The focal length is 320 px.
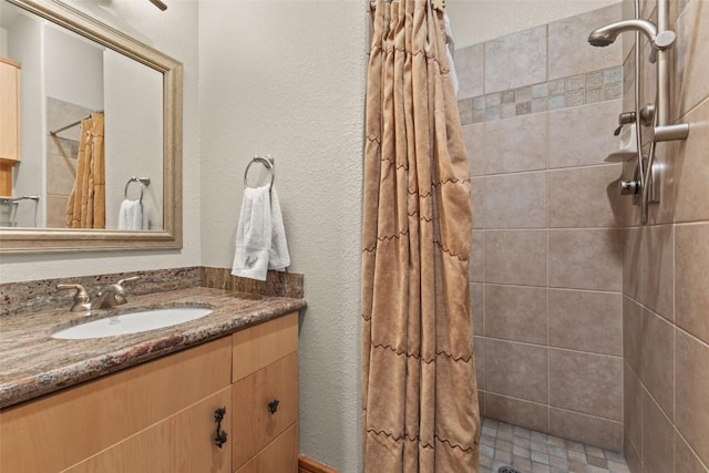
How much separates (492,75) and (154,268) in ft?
6.51

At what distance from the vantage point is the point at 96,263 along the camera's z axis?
3.84 ft

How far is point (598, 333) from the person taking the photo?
5.08 ft

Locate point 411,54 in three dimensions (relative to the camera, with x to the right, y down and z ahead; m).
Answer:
(0.20, -0.63, 1.11)

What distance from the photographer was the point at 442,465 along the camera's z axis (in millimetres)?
1083

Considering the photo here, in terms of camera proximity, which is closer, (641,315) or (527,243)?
(641,315)

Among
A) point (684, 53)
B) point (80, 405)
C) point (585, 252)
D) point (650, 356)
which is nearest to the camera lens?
point (80, 405)

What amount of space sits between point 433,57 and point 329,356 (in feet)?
3.77

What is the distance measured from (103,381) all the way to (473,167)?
1824 millimetres

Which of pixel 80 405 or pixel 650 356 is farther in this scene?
pixel 650 356

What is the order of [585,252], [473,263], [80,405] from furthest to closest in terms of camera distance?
1. [473,263]
2. [585,252]
3. [80,405]

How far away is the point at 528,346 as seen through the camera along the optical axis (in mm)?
1694

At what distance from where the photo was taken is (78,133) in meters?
1.13

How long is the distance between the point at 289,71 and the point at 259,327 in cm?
100

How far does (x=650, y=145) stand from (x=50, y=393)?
1708mm

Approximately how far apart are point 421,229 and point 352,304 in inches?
14.7

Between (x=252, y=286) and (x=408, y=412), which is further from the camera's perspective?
(x=252, y=286)

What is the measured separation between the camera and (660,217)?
1.06 m

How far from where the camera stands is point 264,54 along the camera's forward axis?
1.36m

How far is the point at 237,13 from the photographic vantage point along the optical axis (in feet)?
4.71

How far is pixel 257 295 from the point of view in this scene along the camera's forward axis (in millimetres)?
1341

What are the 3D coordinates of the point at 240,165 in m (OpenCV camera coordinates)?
(-0.50, -0.31, 1.42)

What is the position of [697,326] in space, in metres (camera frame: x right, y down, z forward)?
(0.88, 0.23, 0.82)
